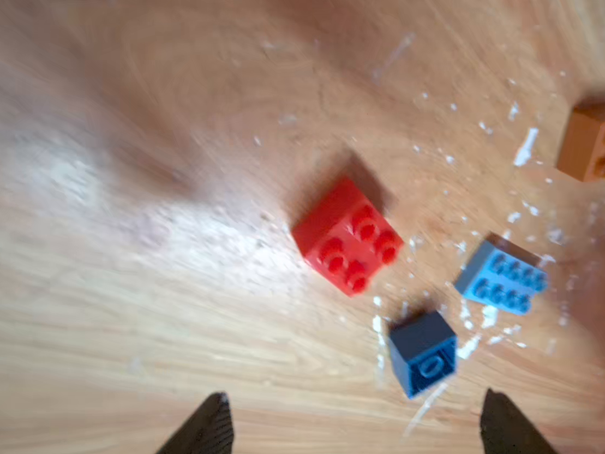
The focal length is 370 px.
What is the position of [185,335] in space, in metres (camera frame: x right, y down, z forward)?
(-0.045, 0.040, 0.159)

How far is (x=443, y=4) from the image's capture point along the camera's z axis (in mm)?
122

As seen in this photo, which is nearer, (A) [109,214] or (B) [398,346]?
(A) [109,214]

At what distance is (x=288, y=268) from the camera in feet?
0.521

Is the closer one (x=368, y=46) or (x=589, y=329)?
(x=368, y=46)

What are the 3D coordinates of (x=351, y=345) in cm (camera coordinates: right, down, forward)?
(2.7, 5.9, 19.8)

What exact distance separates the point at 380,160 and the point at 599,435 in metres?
0.600

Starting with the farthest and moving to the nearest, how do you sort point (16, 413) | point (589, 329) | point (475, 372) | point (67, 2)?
point (589, 329) → point (475, 372) → point (16, 413) → point (67, 2)

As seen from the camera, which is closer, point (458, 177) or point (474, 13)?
point (474, 13)

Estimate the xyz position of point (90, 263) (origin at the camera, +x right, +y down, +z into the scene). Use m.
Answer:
(-0.067, 0.010, 0.131)

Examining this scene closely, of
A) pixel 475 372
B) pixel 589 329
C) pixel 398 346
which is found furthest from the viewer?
pixel 589 329

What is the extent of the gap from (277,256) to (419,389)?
0.115 meters

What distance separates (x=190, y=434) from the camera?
0.086 meters

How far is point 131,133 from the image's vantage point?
115 millimetres

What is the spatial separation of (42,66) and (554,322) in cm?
33.5

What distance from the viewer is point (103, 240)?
0.128m

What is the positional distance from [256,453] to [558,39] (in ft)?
0.813

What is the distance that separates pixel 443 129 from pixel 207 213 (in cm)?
10.0

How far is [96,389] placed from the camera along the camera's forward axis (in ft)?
0.519

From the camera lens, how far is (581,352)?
322 mm

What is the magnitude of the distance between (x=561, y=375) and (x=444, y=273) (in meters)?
0.243

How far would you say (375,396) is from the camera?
0.759 ft

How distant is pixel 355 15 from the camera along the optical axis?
0.116 meters
